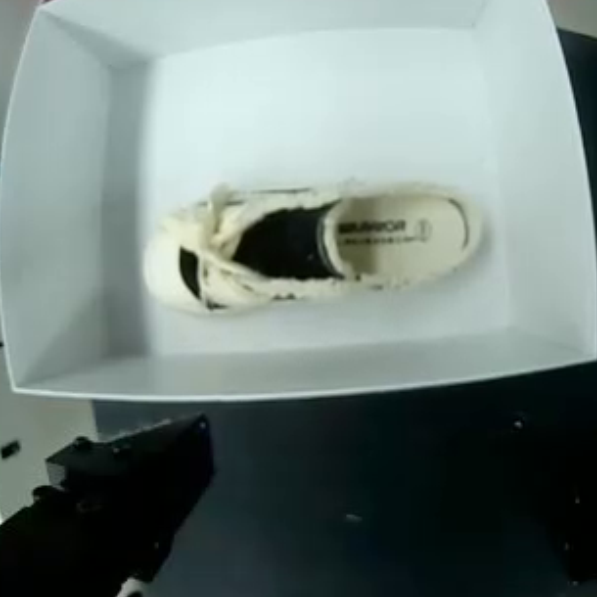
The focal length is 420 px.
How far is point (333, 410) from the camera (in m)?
0.344
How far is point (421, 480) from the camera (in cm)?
34.5
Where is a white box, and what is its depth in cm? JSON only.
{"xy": [314, 57], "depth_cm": 33.9}
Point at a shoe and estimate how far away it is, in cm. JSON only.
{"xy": [239, 249], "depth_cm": 28.5}
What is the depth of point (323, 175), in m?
0.341
